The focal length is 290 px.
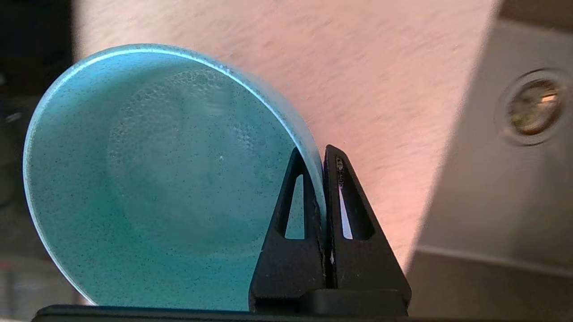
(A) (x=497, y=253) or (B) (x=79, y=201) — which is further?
(A) (x=497, y=253)

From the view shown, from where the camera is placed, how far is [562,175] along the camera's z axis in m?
0.488

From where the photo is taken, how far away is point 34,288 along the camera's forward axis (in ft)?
0.793

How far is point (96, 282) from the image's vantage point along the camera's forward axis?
0.147m

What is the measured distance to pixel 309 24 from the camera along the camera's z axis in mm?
206

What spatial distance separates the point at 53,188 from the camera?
143 millimetres

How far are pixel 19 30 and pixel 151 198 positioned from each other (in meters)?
0.145

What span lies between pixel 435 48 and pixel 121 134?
0.225 m

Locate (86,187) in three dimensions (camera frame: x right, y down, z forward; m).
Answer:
(-0.110, 0.012, 0.158)

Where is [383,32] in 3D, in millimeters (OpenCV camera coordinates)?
(71, -97, 211)

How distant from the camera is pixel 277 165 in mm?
167

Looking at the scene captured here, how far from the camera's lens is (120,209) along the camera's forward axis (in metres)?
0.172

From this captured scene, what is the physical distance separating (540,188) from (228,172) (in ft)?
1.857

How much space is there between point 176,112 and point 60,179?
0.220 feet

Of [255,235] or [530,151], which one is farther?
[530,151]

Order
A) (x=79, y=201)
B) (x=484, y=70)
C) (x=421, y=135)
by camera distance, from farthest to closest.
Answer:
(x=484, y=70), (x=421, y=135), (x=79, y=201)

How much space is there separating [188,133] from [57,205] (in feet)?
0.245

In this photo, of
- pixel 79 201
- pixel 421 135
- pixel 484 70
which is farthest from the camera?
pixel 484 70

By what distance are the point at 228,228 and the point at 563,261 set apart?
65.8 cm

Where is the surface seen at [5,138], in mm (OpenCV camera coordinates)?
(-205, -20, 210)

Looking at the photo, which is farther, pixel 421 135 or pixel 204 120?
pixel 421 135

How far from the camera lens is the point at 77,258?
5.80 inches

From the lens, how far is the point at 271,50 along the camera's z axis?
0.683ft
